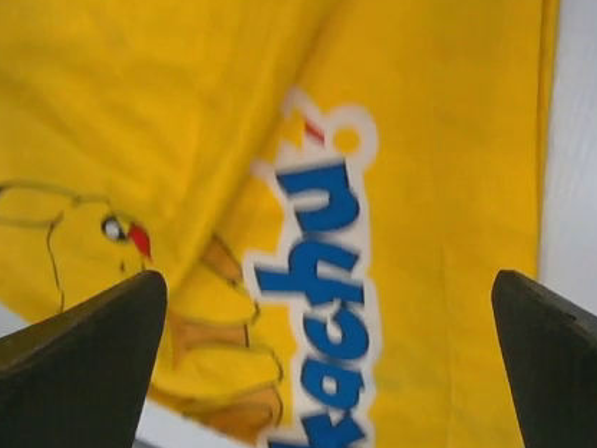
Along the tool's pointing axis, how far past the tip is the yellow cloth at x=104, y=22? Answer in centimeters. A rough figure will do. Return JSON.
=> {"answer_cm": 19}
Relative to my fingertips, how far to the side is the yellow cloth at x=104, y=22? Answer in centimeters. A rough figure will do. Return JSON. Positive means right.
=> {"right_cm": -12}
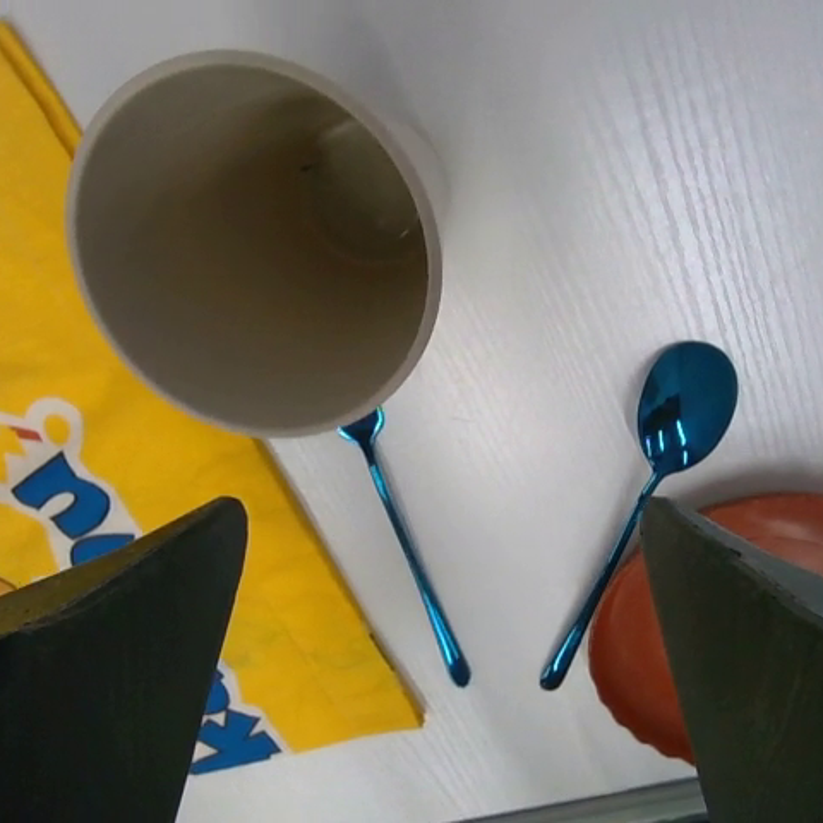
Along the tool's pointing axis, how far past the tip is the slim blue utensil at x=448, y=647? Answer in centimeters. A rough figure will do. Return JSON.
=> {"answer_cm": 6}
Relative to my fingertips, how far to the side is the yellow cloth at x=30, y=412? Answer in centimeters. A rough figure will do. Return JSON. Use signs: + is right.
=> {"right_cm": -20}
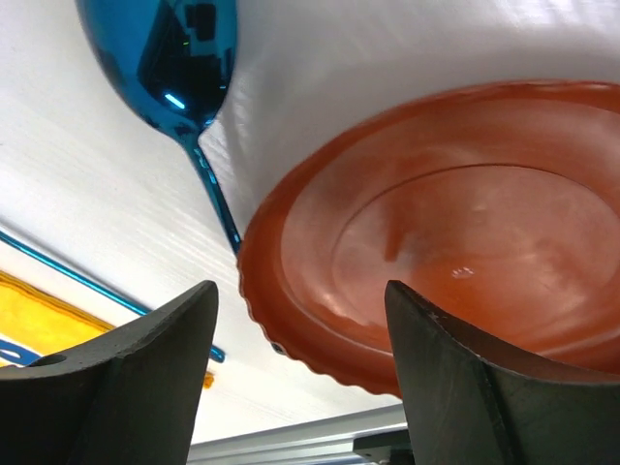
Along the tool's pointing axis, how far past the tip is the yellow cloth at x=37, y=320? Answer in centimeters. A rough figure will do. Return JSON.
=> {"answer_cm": 3}
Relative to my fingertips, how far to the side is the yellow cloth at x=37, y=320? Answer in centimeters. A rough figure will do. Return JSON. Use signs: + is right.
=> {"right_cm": -16}
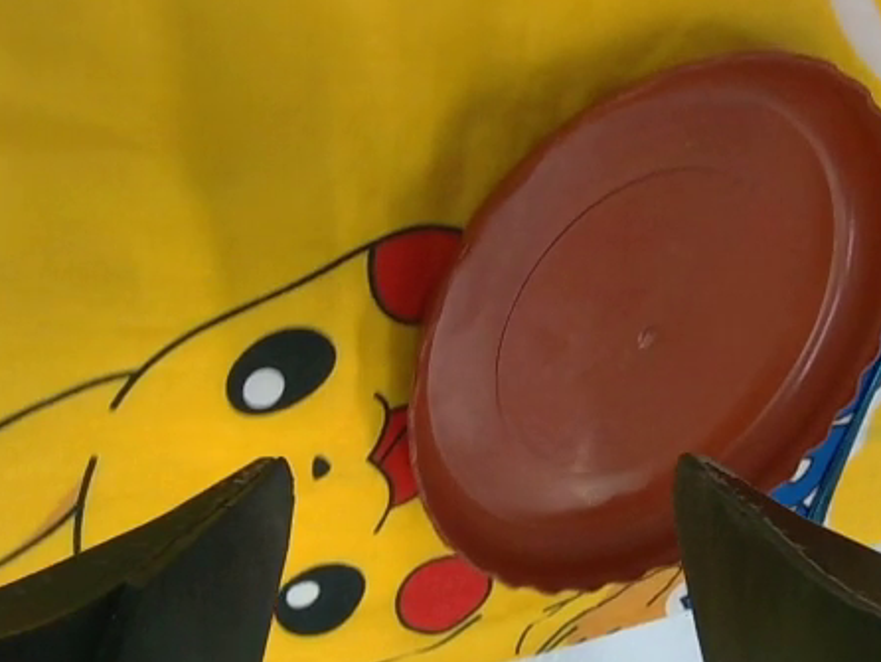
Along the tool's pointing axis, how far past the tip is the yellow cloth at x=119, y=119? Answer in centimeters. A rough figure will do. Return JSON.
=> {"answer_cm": 5}
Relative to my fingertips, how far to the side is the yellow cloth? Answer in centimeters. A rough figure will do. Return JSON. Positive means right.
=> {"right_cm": -7}
